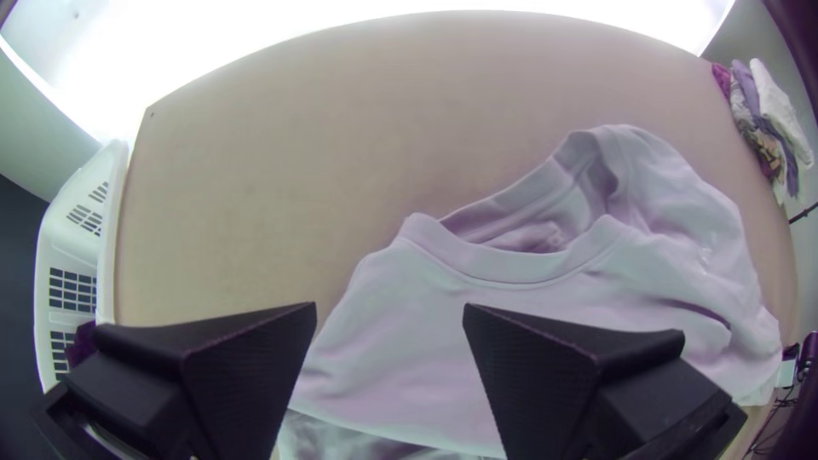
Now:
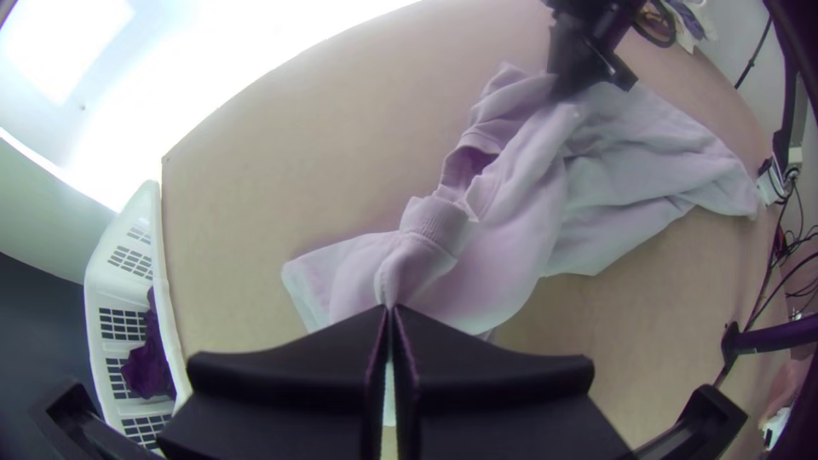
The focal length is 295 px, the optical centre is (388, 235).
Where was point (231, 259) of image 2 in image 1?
hidden
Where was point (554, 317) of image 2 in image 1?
out of view
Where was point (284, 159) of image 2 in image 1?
[320, 210]
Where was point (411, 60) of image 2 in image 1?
[561, 108]
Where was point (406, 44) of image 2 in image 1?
[553, 77]
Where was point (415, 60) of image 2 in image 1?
[566, 111]
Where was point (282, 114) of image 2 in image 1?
[335, 113]
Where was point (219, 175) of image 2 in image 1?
[206, 183]
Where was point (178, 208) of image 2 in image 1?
[141, 207]
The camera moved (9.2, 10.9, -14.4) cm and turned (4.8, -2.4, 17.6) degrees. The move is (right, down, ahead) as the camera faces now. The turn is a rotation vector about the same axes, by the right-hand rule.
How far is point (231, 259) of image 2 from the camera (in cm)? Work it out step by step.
Same point in image 1: hidden, so can't triangulate
Estimated depth ≈ 31.6 cm
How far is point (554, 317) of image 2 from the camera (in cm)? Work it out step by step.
Same point in image 1: out of view, so can't triangulate
Estimated depth ≈ 22.5 cm
